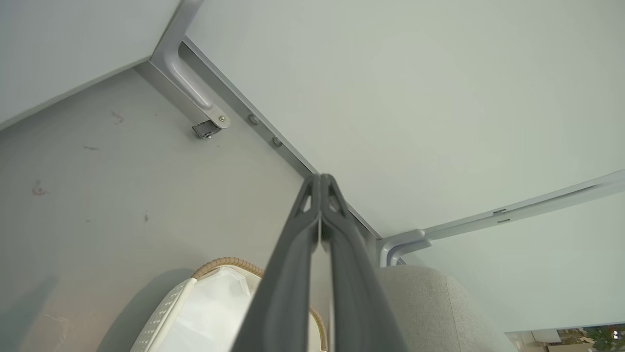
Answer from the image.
Determine whether the spot at <468, 316> is positioned farther from the camera than the spot at <506, 170>.
A: Yes
B: No
B: No
How long would a straight line from the spot at <228, 272> to the spot at <444, 84> be?
A: 1.00 m
B: 0.58 m
C: 0.33 m
D: 0.19 m
B: 0.58 m
The spot at <153, 248> or the spot at <485, 144>, which one's closer?
A: the spot at <153, 248>
B: the spot at <485, 144>
A: the spot at <153, 248>
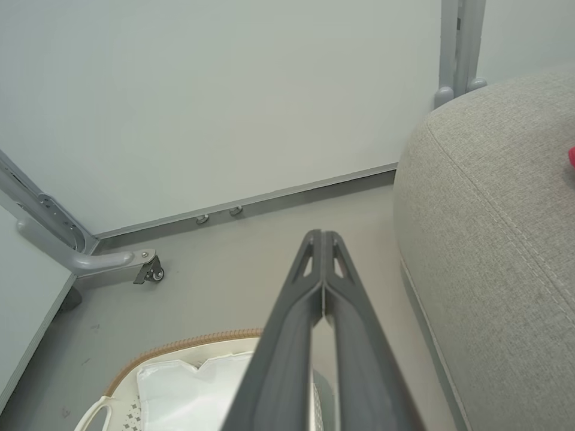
Determine whether the spot at <518, 161> is positioned farther from the camera than the spot at <93, 402>.
A: No
B: Yes
A: No
How long would a straight line from the spot at <93, 402> to the spot at <481, 109> be?
A: 0.80 m
B: 1.24 m
A: 0.80 m
The spot at <401, 220> or the spot at <481, 109>, which one's closer?
A: the spot at <481, 109>
B: the spot at <401, 220>
A: the spot at <481, 109>
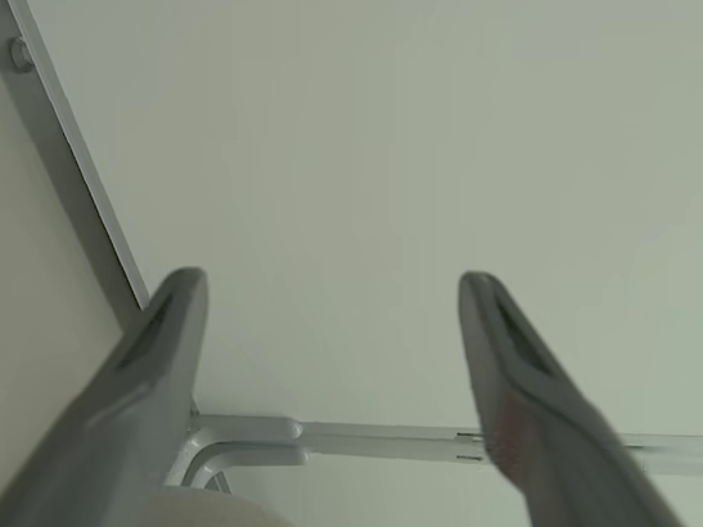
How long would a straight line from the spot at <365, 265> to the spot at <680, 264> be?
A: 0.63 m
B: 0.17 m
C: 0.33 m
D: 1.20 m
C: 0.33 m
The spot at <632, 179> or the spot at <365, 265>, which one's closer?
A: the spot at <365, 265>
B: the spot at <632, 179>
B: the spot at <632, 179>
